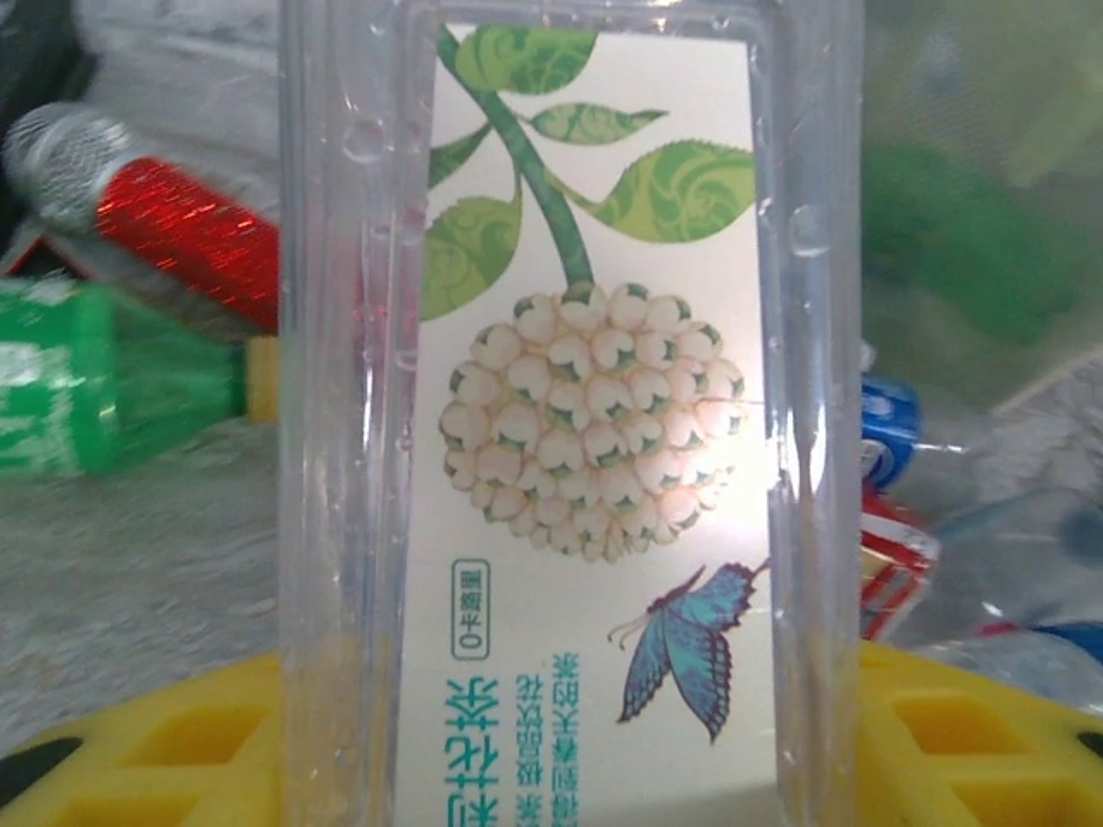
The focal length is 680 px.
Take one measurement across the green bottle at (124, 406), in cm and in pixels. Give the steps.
Real size ≈ 5.5 cm
Edges: (124, 297), (124, 469)
Apparent size = 469 − 297 = 172 px
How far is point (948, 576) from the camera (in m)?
0.335
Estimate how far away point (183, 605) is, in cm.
21.4
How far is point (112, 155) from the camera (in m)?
0.254
